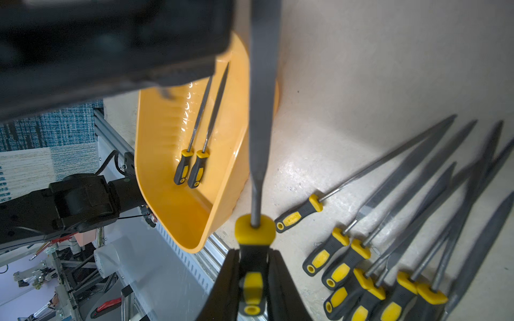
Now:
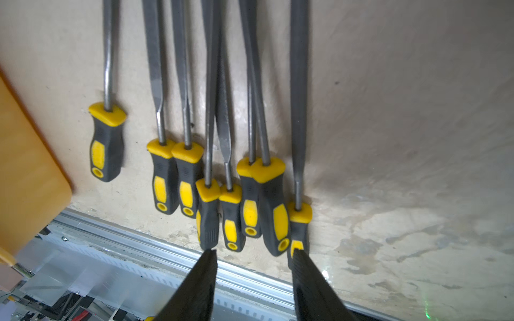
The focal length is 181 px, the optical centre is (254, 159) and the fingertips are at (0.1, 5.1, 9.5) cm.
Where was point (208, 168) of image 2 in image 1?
[375, 267]
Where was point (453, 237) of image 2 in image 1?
out of view
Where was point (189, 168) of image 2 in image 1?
[357, 259]
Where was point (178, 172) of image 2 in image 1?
[345, 256]
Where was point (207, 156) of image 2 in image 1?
[380, 260]
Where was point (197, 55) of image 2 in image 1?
[405, 208]
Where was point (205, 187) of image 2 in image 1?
[364, 276]
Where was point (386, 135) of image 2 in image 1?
out of view
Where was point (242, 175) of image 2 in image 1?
[404, 286]
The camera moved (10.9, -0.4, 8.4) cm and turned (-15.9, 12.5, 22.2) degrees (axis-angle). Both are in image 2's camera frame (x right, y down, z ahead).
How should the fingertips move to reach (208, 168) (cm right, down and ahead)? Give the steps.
Match in image 1: (375, 267)
Lens distortion: small
Corrected for the turn = (375, 267) rotated by (15.9, -12.5, -22.2) degrees = (335, 165)
Disparity in x = 335 - 208 = 127 px
Pixels from centre = 335 - 254 = 81 px
Depth = (focal length × move right - pixels from centre × move ahead) / disparity = (181 × 10.9 - 81 × 8.4) / 127 = (1972.9 - 680.4) / 127 = 1292.5 / 127 = 10.2 cm
Right of the camera = (x - centre x) × depth / focal length = (208 - 254) × 10.2 / 181 = -2.6 cm
Down from the camera = (y - centre y) × depth / focal length = (168 - 159) × 10.2 / 181 = 0.5 cm
From the fingertips = (right, down, depth) - fingertips = (-2.6, 0.5, 10.2) - (0.1, 5.1, 9.5) = (-2.7, -4.6, 0.7) cm
Between the fingers? no
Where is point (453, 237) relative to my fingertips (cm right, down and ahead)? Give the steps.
Match in image 1: out of view, so can't triangulate
Depth by eye ≈ 10.2 cm
Right of the camera ≈ 11.3 cm
Down from the camera ≈ 4.1 cm
From the fingertips = (right, down, depth) - fingertips = (11.3, 4.1, 10.2) - (0.1, 5.1, 9.5) = (11.2, -1.0, 0.7) cm
Between the fingers? no
